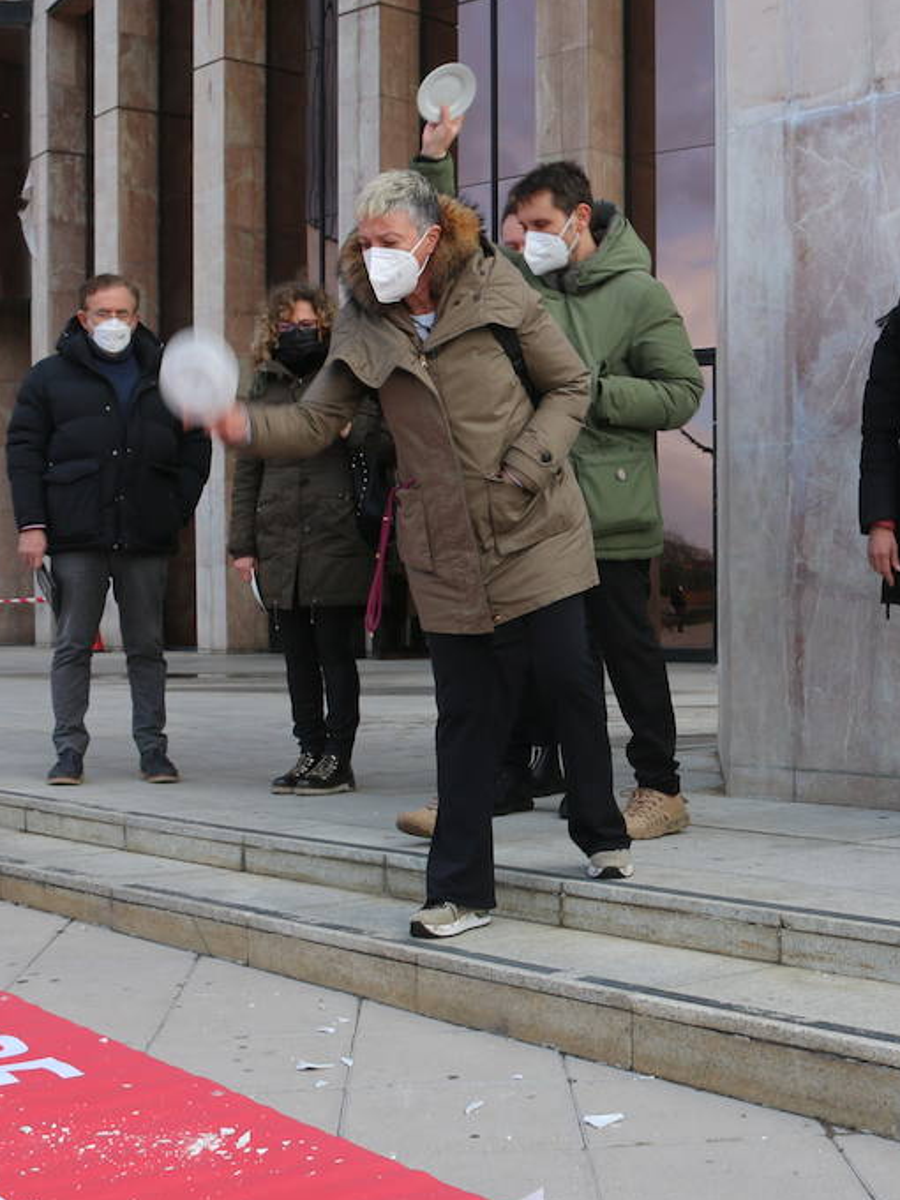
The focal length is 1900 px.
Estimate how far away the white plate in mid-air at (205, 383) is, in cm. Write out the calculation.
Endpoints: (199, 326), (199, 428)
Physical size ≈ 22.7 cm
Size in the image = 428 - 326 = 102 px
Depth = focal length * physical size / size in the image = 1900 * 22.7 / 102 = 422.8 cm
